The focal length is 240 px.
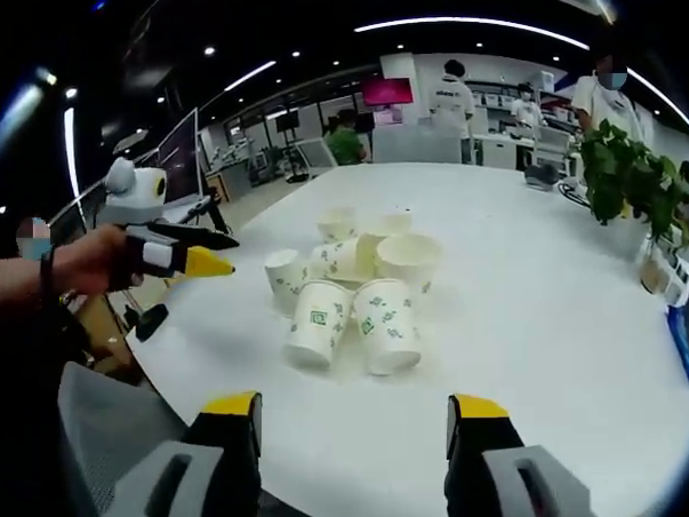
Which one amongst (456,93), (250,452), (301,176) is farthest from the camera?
(301,176)

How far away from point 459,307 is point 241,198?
469.7 cm

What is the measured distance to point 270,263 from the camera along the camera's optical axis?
1.031ft

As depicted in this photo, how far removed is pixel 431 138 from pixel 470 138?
5.548 ft

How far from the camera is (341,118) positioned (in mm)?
1913

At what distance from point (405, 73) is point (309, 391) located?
501.2 centimetres

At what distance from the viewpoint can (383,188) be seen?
769mm

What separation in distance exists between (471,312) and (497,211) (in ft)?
1.233

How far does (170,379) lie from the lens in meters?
0.264

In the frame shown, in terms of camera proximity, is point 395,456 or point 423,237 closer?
point 395,456

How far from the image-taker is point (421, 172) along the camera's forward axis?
897 millimetres

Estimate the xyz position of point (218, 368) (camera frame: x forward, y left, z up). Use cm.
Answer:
(27.5, 17.8, -15.0)

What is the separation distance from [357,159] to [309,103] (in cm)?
381.2

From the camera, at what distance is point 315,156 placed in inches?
76.29

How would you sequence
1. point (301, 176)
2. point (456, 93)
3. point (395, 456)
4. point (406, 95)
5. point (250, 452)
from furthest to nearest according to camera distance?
1. point (301, 176)
2. point (406, 95)
3. point (456, 93)
4. point (395, 456)
5. point (250, 452)

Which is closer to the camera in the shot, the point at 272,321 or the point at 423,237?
the point at 423,237

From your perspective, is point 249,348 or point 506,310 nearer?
point 506,310

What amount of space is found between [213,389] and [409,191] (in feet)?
2.306

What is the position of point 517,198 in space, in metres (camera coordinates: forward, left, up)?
(0.567, -0.513, 0.192)

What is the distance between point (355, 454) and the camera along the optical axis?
0.535 feet

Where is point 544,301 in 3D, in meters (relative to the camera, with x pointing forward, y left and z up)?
(0.254, -0.290, -0.056)

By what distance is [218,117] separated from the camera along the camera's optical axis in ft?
15.594

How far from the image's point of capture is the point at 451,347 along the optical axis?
242mm
